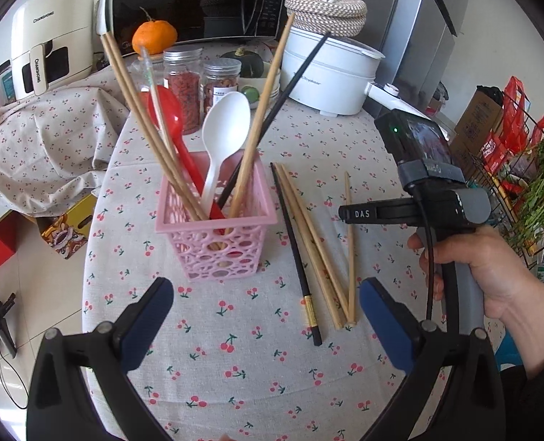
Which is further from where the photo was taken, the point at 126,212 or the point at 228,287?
the point at 126,212

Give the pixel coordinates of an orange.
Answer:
(154,37)

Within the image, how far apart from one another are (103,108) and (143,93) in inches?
5.13

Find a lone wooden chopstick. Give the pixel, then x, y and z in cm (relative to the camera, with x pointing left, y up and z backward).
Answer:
(351, 251), at (-9.3, -3.6, -24.8)

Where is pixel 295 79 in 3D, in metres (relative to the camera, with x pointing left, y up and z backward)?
(-0.019, 0.111, -0.148)

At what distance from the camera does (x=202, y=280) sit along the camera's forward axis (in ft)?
0.670

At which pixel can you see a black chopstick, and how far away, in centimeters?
[296, 257], 23.3 centimeters

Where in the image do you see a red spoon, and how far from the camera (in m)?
(167,111), 0.141 m

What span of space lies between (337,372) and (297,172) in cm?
26.7

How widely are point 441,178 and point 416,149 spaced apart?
0.100 feet

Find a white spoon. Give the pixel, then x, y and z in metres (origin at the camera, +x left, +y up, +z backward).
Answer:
(224, 124), at (0.036, 0.074, -0.157)

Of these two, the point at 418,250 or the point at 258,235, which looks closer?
the point at 258,235

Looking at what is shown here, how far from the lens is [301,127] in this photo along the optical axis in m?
0.397

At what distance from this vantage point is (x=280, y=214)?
10.59 inches

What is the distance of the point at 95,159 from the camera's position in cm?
39.7

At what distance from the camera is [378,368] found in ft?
0.561

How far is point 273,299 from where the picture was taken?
0.206 metres

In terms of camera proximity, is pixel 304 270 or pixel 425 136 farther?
pixel 304 270

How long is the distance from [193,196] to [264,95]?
3.74 inches

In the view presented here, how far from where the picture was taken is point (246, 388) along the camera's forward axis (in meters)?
0.151

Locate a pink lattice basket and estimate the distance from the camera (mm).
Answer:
[217,221], 130 mm

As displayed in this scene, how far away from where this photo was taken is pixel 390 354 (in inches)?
2.74

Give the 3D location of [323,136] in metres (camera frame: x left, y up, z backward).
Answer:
(-0.099, 0.159, -0.392)
